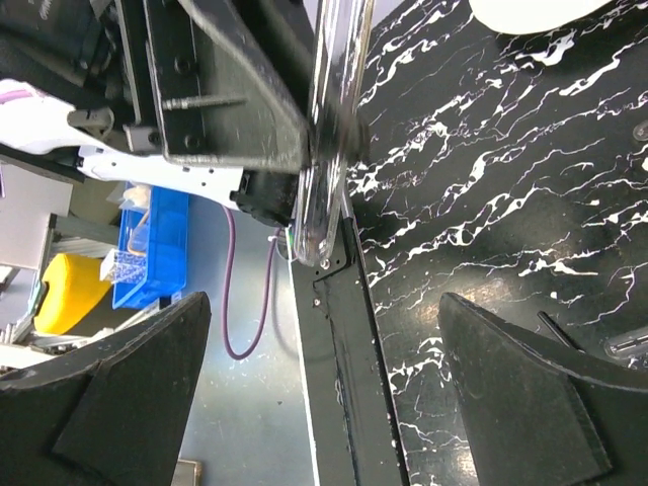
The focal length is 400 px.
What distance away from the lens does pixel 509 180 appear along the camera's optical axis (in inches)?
16.21

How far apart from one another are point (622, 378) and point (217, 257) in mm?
754

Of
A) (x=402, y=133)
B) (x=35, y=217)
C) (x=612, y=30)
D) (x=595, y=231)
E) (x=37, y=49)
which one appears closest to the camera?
(x=37, y=49)

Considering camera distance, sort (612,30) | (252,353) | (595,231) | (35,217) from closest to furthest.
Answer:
(595,231) → (612,30) → (252,353) → (35,217)

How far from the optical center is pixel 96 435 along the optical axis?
0.07 metres

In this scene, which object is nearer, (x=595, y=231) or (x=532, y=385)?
(x=532, y=385)

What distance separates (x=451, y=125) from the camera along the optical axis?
47.7 centimetres

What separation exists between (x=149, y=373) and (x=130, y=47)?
13.6cm

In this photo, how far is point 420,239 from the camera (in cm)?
47.0

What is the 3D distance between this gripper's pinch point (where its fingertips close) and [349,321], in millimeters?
370

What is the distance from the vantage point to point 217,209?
0.82 m

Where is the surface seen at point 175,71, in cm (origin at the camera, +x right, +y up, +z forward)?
(-6.1, 7.0, 15.7)

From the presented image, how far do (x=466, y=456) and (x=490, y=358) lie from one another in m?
0.34

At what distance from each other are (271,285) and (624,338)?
462mm

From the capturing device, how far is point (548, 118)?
39.9 centimetres

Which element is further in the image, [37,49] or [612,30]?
[612,30]

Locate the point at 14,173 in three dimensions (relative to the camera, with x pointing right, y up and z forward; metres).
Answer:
(-1.626, 0.383, 2.033)

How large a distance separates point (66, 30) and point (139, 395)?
0.20 meters

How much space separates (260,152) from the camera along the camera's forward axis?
13.3 centimetres

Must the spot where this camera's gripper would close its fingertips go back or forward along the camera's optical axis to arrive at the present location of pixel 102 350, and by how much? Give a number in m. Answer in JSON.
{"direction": "back", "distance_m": 0.061}

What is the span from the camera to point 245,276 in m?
0.69

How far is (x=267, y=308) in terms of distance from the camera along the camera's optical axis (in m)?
0.63

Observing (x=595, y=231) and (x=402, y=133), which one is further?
(x=402, y=133)

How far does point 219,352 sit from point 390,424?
36.6 cm

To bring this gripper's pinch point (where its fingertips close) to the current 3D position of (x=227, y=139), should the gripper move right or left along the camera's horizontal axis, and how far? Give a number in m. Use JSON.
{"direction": "left", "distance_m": 0.036}

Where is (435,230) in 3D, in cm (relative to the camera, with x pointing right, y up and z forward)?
(12.5, 2.0, 45.8)

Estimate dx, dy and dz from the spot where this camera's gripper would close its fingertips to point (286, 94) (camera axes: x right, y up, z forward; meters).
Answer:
(-0.011, 0.067, -0.026)
